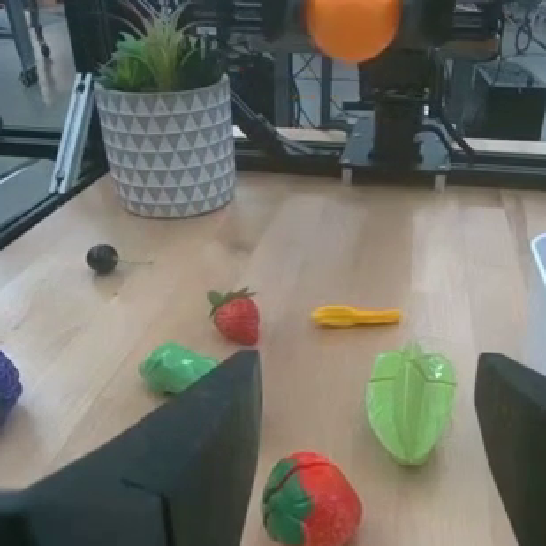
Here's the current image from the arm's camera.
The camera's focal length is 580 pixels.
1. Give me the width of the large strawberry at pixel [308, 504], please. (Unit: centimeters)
4.5 cm
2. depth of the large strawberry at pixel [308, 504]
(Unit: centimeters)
24.9 cm
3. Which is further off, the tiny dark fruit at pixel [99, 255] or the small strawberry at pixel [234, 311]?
The tiny dark fruit
